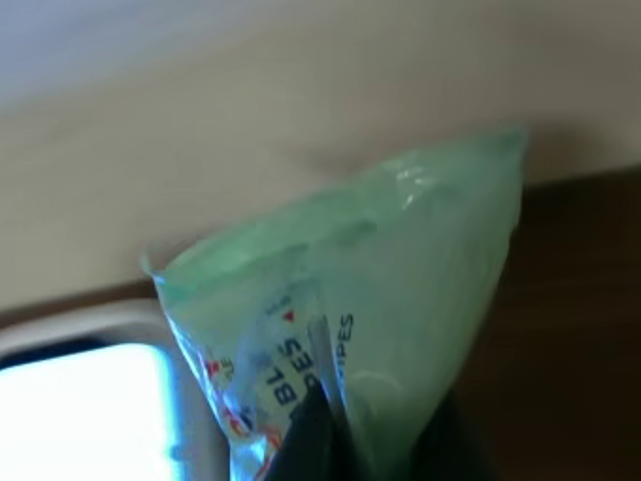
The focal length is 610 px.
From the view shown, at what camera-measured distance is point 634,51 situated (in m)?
0.19

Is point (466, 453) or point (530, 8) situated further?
point (530, 8)

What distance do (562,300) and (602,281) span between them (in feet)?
0.06

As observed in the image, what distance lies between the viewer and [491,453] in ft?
0.73

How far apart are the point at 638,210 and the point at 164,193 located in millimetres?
192

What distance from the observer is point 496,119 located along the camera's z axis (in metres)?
0.21

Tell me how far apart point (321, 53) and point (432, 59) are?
0.114 ft

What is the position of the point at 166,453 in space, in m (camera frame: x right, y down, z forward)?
(-0.041, 0.057, 0.171)

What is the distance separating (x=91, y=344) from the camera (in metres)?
0.20

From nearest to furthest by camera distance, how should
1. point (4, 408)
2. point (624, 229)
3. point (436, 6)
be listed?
point (436, 6), point (4, 408), point (624, 229)

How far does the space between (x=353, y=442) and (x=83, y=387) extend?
13.4 centimetres

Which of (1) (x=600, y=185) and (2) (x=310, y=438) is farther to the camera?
(1) (x=600, y=185)

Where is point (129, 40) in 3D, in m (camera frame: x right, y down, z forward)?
(-0.055, -0.058, 0.180)

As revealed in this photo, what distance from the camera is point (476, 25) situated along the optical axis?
175mm

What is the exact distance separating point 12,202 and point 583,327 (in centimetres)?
22.9

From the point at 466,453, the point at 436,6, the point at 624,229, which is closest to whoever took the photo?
the point at 466,453

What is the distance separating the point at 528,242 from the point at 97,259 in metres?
0.19

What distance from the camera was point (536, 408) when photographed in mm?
223

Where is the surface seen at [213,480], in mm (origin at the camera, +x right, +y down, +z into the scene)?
(-28, 63, 168)

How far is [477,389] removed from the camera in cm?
23.4

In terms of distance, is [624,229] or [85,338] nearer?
[85,338]

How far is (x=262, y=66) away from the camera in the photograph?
0.620 feet

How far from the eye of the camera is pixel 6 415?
19.5cm
